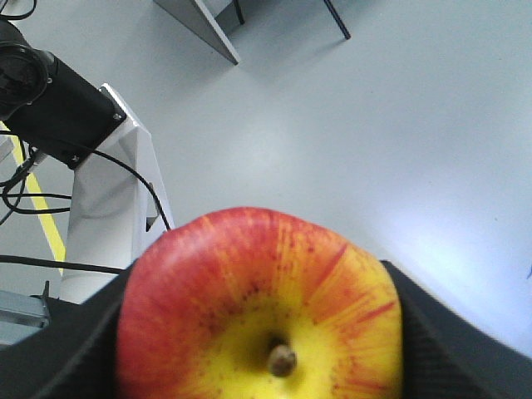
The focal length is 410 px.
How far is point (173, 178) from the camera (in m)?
1.503
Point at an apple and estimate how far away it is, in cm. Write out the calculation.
Location: (250, 302)
Edge pixels: (123, 303), (399, 303)
Apparent size = 399 - 123 = 276 px
Physical size ≈ 6.1 cm
Depth = focal length × physical size / apparent size = 410 × 6.1 / 276 = 9.1 cm
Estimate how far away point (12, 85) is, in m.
0.431
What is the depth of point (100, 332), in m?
0.082
